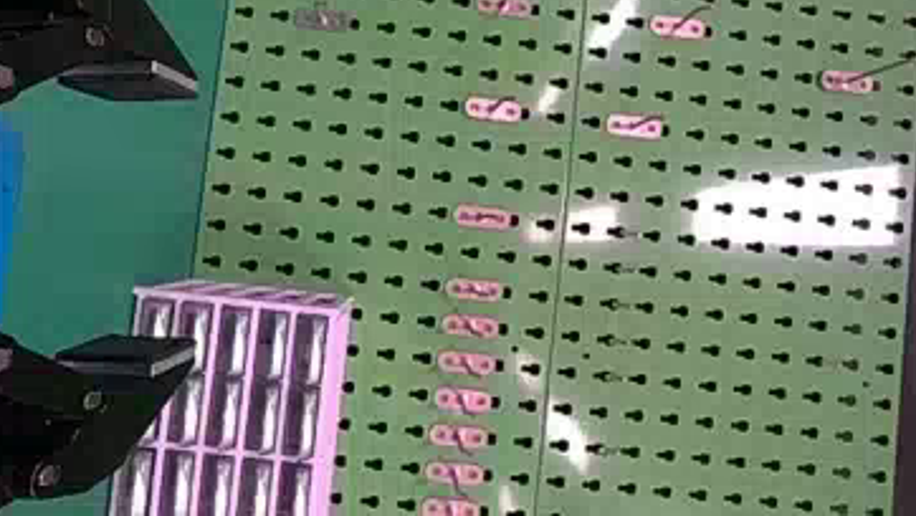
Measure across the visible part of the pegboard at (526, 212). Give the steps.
Physical size ≈ 98.8 cm
Opposite edges: (203, 212), (909, 212)
Size in pixels = 909 - 203 = 706 px
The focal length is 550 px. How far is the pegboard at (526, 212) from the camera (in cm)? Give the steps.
Depth = focal length * physical size / size in pixels = 550 * 98.8 / 706 = 77.0 cm
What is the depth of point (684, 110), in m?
0.77
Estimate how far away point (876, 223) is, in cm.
76.4
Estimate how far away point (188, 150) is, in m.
0.69
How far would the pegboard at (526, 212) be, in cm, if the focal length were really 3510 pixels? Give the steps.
Depth = focal length * physical size / size in pixels = 3510 * 98.8 / 706 = 491.2 cm
